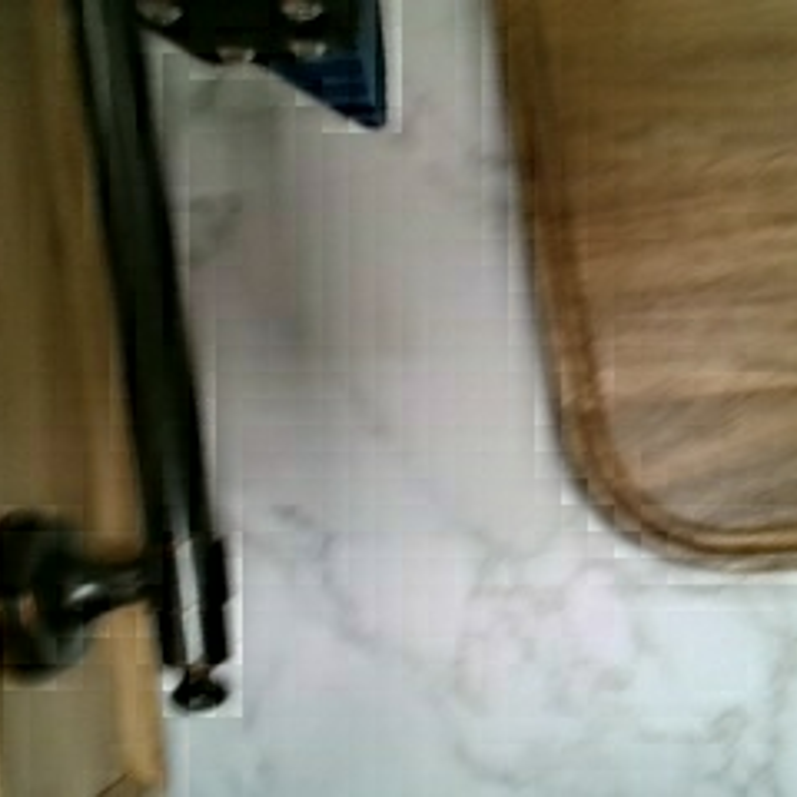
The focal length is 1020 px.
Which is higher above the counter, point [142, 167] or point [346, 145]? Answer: Point [142, 167].
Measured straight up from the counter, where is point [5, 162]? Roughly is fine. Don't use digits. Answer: Seventy-three millimetres.
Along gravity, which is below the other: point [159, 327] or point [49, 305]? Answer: Point [49, 305].
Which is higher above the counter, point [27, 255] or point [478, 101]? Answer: Point [27, 255].
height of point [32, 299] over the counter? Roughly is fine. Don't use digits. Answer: Fifty-seven millimetres.
